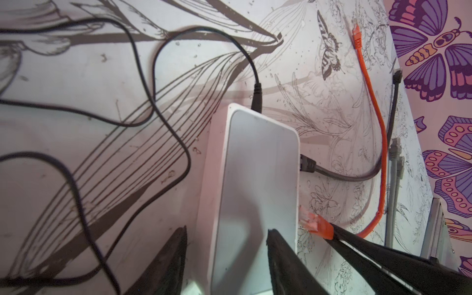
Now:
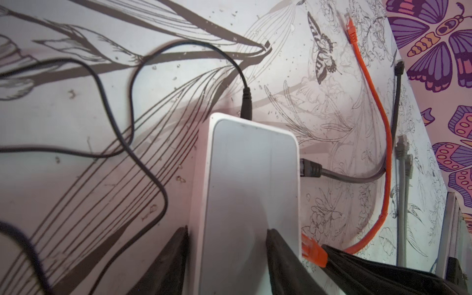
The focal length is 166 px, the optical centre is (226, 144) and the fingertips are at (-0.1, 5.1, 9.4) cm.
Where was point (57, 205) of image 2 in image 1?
[87, 158]
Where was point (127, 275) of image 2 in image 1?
[146, 231]
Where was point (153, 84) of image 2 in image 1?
[176, 59]
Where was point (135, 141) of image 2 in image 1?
[158, 110]
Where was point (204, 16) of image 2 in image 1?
[224, 1]
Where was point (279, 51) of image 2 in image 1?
[290, 44]
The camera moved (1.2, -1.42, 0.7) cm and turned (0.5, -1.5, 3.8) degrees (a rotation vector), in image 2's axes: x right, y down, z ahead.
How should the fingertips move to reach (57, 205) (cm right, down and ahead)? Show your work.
In image 1: (87, 158)
Lens distortion: small
With the camera's turn undone = (87, 158) rotated by (-0.5, 1.5, -3.8) degrees = (95, 168)
Parallax in x = 95 - 57 = 38 px
Pixels from centre = 95 - 226 = -131 px
Depth = (focal length * move right - pixels from centre * move ahead) / parallax = (166 * 1.2 - (-131) * 0.7) / 38 = (199.2 - (-91.7)) / 38 = 290.9 / 38 = 7.7 cm
Right of the camera = (x - centre x) * depth / focal length = (57 - 226) * 7.7 / 166 = -7.8 cm
Down from the camera = (y - centre y) * depth / focal length = (205 - 144) * 7.7 / 166 = 2.8 cm
From the fingertips = (right, down, depth) - fingertips = (-7.8, 2.8, 7.7) - (-0.1, 5.1, 9.4) = (-7.7, -2.3, -1.7) cm
Between the fingers? no
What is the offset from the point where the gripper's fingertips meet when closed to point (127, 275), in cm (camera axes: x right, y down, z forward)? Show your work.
In image 1: (146, 231)
Lens distortion: small
With the camera's turn undone = (146, 231) rotated by (-0.5, 1.5, -3.8) degrees = (157, 237)
Parallax in y = 237 - 275 = -38 px
Pixels from centre = 237 - 144 = 93 px
Depth = (focal length * move down - pixels from centre * move ahead) / parallax = (166 * (-1.42) - 93 * 0.7) / (-38) = (-235.72 - 65.1) / (-38) = -300.82 / (-38) = 7.9 cm
Right of the camera: about -4.7 cm
Down from the camera: about 5.9 cm
From the fingertips = (right, down, depth) - fingertips = (-4.7, 5.9, 7.9) - (-0.1, 5.1, 9.4) = (-4.6, 0.8, -1.5) cm
Between the fingers? maybe
